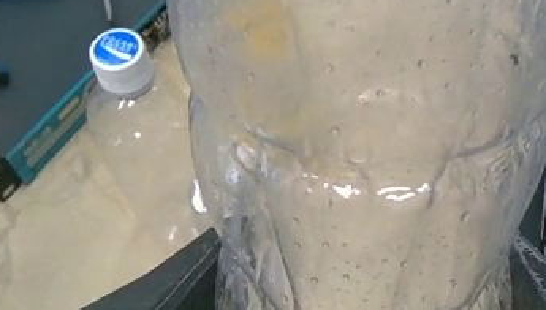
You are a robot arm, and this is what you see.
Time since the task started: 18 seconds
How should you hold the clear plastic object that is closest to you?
Grip it gently but firmly, since its thin plastic could buckle if you squeeze too hard.
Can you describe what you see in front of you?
A large, clear plastic object with dents and droplets or bubbles on it fills much of the view, with dark gripper parts at its lower sides. Behind it on the left, a clear bottle with a white cap lies on a beige surface. A teal edge and a dark grey area are visible in the upper left.
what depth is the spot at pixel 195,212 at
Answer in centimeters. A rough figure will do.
~58 cm
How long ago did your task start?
Your task started 18 seconds ago.
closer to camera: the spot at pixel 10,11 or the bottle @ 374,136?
the bottle @ 374,136
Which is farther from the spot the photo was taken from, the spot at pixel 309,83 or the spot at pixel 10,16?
the spot at pixel 10,16
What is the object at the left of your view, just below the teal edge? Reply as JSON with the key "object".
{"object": "clear plastic bottle"}
